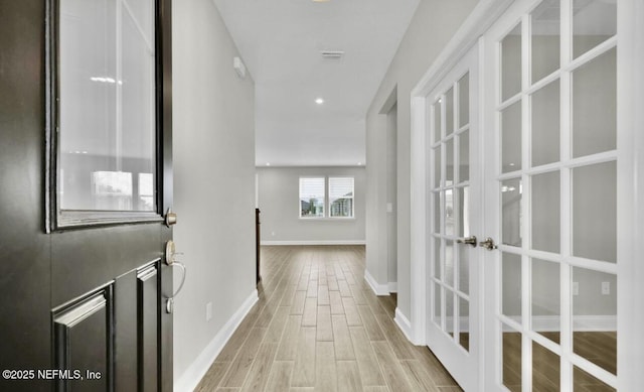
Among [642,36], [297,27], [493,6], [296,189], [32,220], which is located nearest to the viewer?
[32,220]

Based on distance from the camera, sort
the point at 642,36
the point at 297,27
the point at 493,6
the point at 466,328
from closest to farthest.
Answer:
the point at 642,36
the point at 493,6
the point at 466,328
the point at 297,27

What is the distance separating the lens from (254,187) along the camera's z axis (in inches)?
161

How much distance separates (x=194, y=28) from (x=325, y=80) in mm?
1937

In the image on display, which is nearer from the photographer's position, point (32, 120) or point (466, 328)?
point (32, 120)

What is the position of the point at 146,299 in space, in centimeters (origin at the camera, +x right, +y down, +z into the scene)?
(-49, 29, 95)

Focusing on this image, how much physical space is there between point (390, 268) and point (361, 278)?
41.4 inches

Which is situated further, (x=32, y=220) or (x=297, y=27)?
(x=297, y=27)

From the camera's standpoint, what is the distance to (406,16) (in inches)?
102

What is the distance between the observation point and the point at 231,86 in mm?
2979

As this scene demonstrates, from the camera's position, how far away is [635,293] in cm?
88

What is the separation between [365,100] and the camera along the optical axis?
4551 mm

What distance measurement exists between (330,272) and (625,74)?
209 inches

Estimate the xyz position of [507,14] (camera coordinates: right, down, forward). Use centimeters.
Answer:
(81, -79, 151)

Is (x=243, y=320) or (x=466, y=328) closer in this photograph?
(x=466, y=328)

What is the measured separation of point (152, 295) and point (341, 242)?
9990mm

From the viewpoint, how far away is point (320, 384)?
201cm

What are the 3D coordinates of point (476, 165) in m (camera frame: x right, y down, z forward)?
(0.81, -0.16, 1.79)

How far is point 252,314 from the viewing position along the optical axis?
11.1 feet

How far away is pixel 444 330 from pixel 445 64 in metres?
1.67

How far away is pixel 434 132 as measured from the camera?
2.46 metres

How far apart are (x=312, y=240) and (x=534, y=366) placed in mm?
9615

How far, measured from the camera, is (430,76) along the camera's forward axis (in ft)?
7.54
